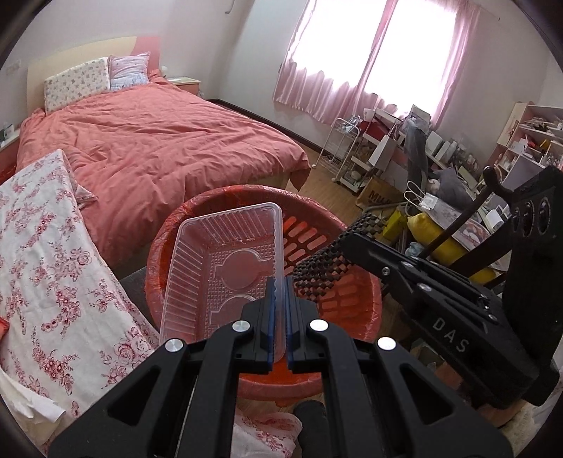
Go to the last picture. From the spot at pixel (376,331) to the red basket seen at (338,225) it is sixteen centimetres.
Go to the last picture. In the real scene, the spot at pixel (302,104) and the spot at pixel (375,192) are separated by one hundred thirty-four centimetres, point to point.
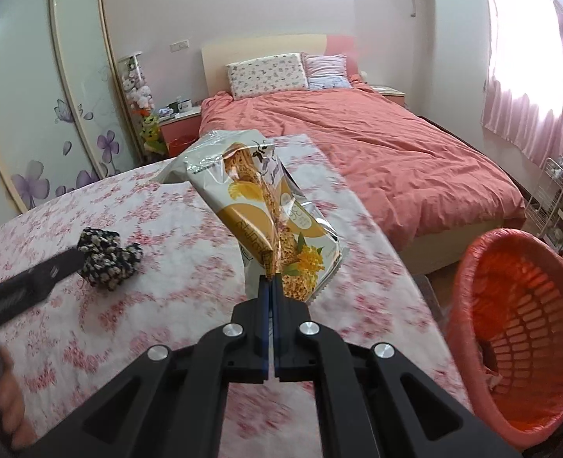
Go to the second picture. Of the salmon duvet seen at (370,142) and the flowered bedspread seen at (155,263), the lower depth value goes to the flowered bedspread.
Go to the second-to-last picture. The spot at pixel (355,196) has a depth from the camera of one hundred ninety-four centimetres.
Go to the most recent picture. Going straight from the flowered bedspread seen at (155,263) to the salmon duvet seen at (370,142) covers one hundred seven centimetres.
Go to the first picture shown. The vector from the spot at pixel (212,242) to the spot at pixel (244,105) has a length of two hundred ninety-nine centimetres.
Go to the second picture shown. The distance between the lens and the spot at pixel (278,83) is one hundred eighty-one centimetres.
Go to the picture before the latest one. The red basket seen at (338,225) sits thirty-two centimetres from the camera.
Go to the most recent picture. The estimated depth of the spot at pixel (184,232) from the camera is twenty-five centimetres.
